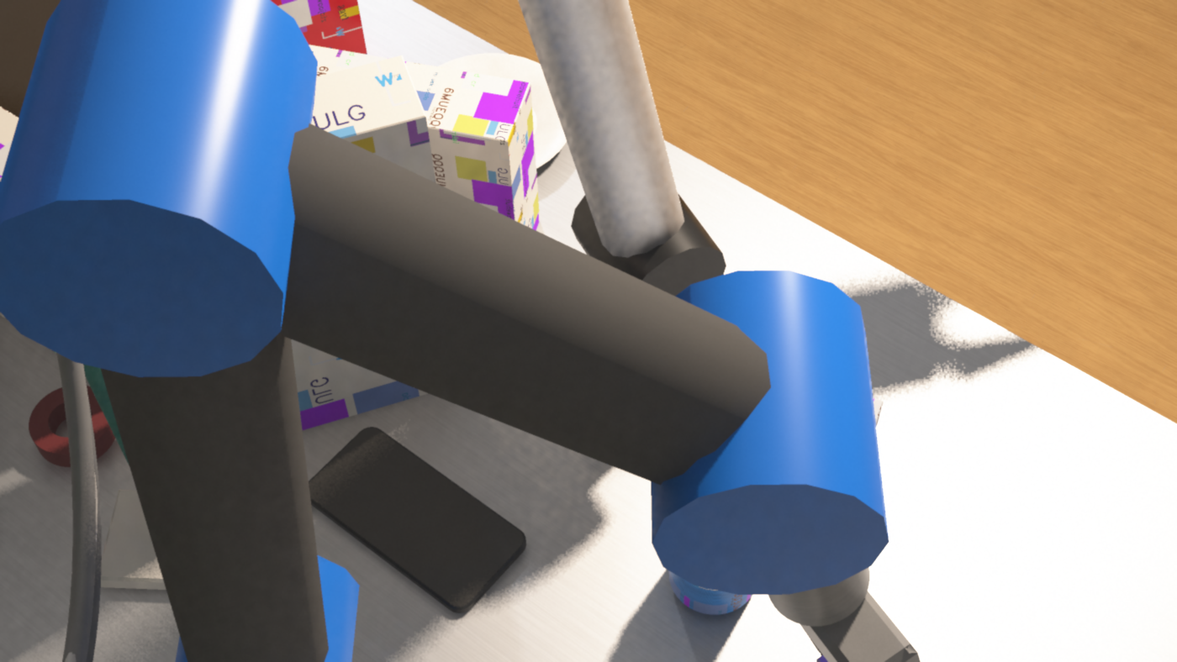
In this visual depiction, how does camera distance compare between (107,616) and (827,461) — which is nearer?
(827,461)

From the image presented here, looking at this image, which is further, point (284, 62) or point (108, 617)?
point (108, 617)

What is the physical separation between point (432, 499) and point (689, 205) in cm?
33.8

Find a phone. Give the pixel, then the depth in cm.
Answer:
[416,519], 113.2 cm

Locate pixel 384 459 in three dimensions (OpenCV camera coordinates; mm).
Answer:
(-148, 94, 1162)

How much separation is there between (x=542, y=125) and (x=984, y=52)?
1.110 meters

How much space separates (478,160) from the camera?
1163mm

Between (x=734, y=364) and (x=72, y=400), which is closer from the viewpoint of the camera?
(x=734, y=364)

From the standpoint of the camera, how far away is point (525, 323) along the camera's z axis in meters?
0.600

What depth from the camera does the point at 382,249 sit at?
56.9cm

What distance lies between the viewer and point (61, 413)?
1.190 metres

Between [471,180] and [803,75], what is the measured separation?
3.789 feet

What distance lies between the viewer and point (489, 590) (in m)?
1.108

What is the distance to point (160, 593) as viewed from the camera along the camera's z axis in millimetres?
1112

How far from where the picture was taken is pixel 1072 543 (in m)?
1.121

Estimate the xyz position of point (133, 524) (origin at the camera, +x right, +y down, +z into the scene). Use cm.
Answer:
(-32.0, 13.6, 112.7)

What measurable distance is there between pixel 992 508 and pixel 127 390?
704 mm

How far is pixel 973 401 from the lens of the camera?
119.1 cm
